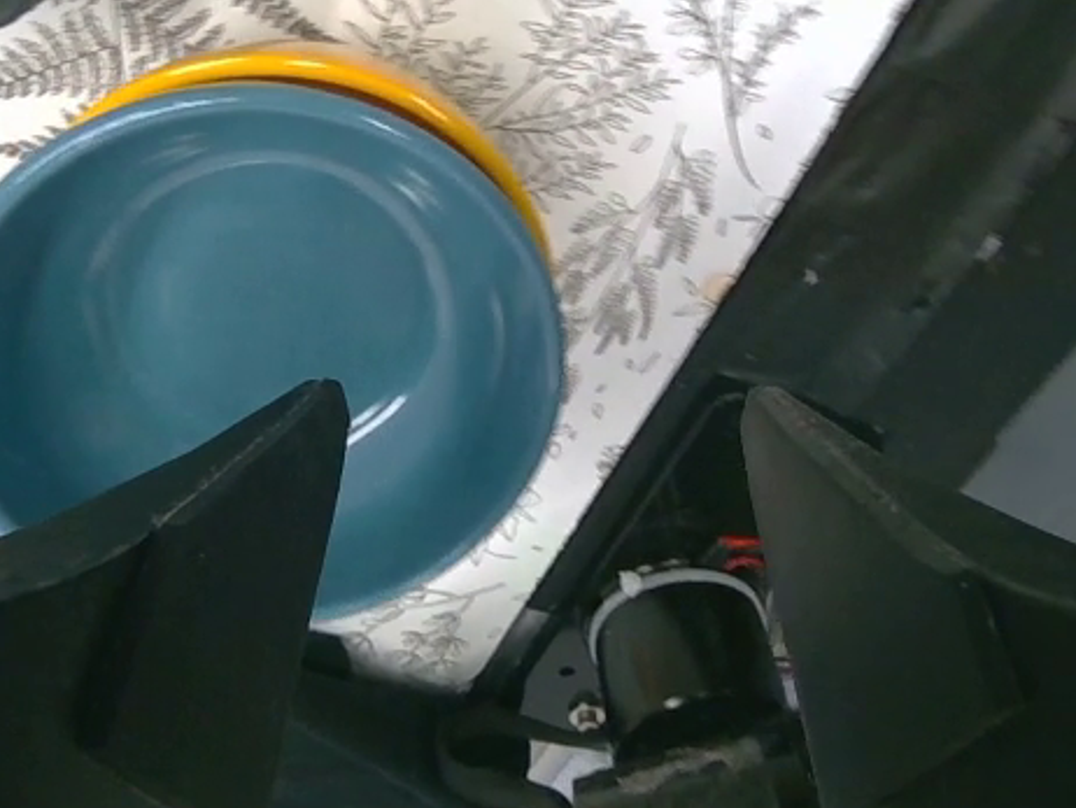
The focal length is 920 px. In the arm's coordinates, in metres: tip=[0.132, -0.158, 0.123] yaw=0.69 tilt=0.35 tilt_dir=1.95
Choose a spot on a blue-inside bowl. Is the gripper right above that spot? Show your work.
Blue-inside bowl: at (213, 247)
Spot straight below the gripper: (525, 298)
Offset right in the picture ~ -0.066 m
Offset up in the picture ~ -0.003 m
Picture right, in the arm's axes = (cos(yaw), sin(yaw)) = (cos(0.69), sin(0.69)) = (0.771, 0.637)
Picture up, in the arm's axes = (-sin(yaw), cos(yaw)) = (-0.637, 0.771)
Move = offset right * picture right + offset up * picture up = -0.066 * (0.771, 0.637) + (-0.003) * (-0.637, 0.771) = (-0.049, -0.044) m
Goal = tip + move = (0.132, -0.158) + (-0.049, -0.044) = (0.083, -0.202) m
Distance to move = sqrt((-0.049)**2 + (-0.044)**2) = 0.066 m
Lined up (within 0.02 m)? 0.066 >= 0.02, so no
